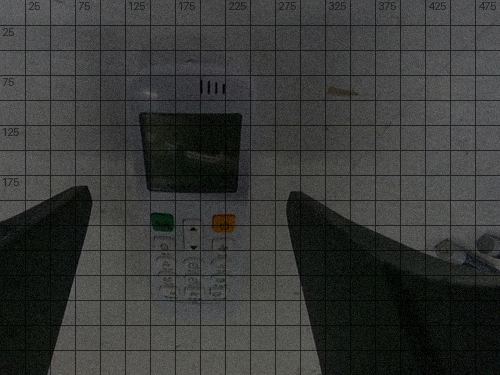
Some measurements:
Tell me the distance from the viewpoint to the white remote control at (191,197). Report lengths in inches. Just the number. 5.9
